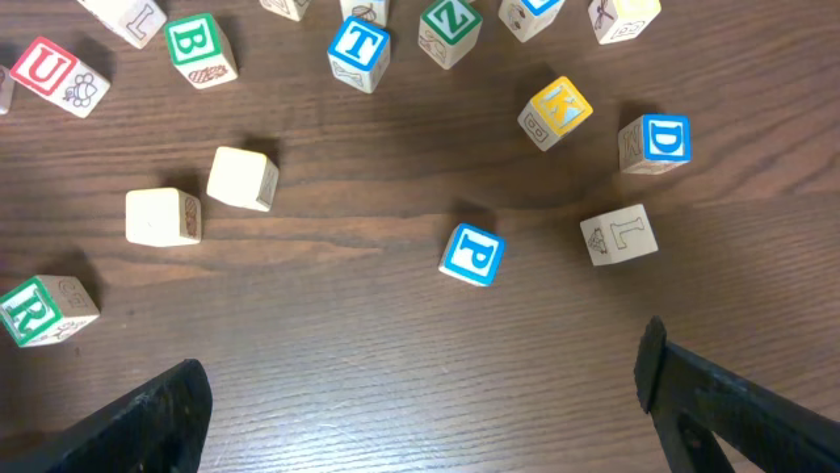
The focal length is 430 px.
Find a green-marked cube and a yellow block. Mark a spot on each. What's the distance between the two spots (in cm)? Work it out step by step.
Green-marked cube: pixel (197, 40), depth ≈ 26.0 cm
Yellow block: pixel (565, 109), depth ≈ 26.7 cm
Gap in the image plane ≈ 23.2 cm
Depth gap = 26.7 - 26.0 = 0.7 cm
Total distance = sqrt(gap in the image plane^2 + depth gap^2) = sqrt(23.2^2 + 0.7^2) = 23.2 cm
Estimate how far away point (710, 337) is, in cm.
28.3
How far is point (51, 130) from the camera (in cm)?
27.8
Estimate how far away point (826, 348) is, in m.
0.29
